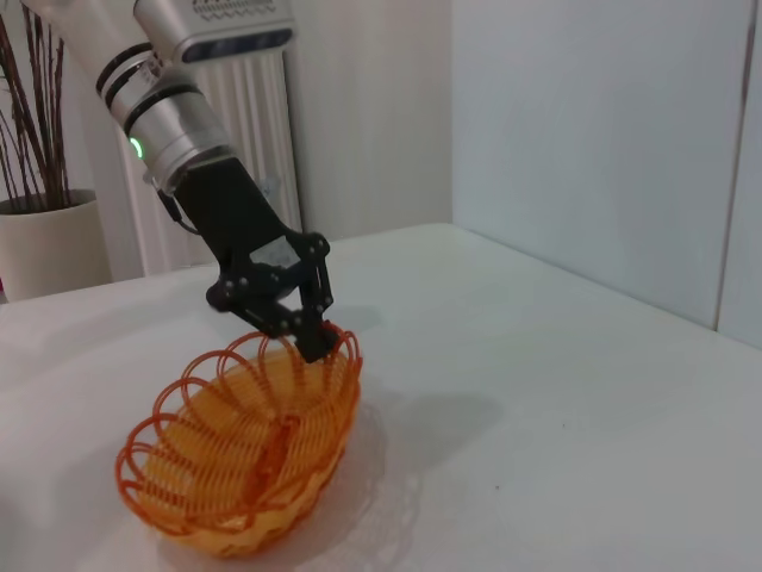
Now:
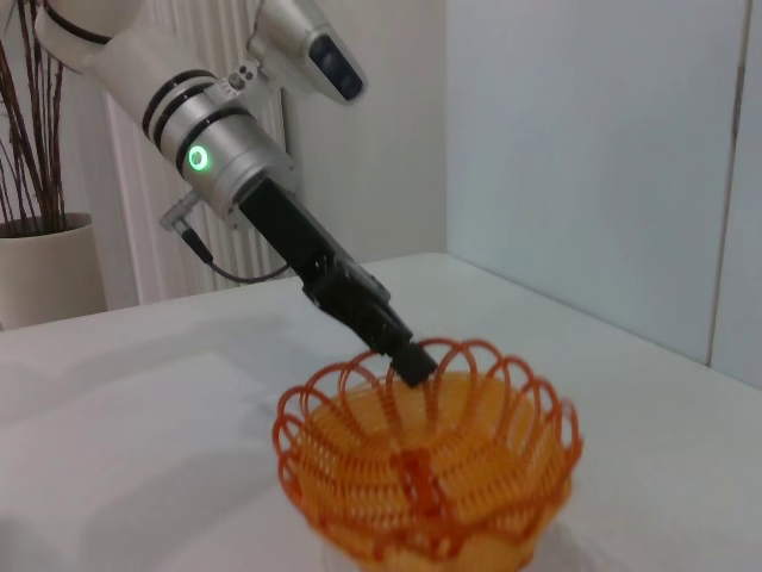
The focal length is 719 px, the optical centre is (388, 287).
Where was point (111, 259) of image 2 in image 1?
[115, 234]
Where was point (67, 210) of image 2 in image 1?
[71, 186]
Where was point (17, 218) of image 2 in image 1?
[21, 195]
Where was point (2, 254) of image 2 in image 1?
[8, 230]
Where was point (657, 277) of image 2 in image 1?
[663, 241]
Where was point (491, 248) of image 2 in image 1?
[496, 216]
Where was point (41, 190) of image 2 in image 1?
[44, 166]
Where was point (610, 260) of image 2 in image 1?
[615, 225]
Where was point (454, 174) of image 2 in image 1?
[459, 143]
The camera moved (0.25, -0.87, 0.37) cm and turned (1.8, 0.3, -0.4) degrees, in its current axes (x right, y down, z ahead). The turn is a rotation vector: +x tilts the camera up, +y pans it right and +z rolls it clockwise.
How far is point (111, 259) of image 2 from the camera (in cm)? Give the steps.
Same point in image 1: (115, 234)
Lens distortion: small
Corrected for the turn = (115, 234) rotated by (-1.8, -0.3, 0.4) degrees = (111, 255)
Shift in y = 255 - 259 = -4 px, too small to triangulate
Depth: about 182.3 cm
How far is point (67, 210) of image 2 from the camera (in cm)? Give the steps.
Same point in image 1: (71, 186)
Lens distortion: small
Corrected for the turn = (71, 186) rotated by (-1.8, -0.3, 0.4) degrees = (68, 207)
Shift in y = 207 - 210 = -3 px, too small to triangulate
Depth: about 211.6 cm
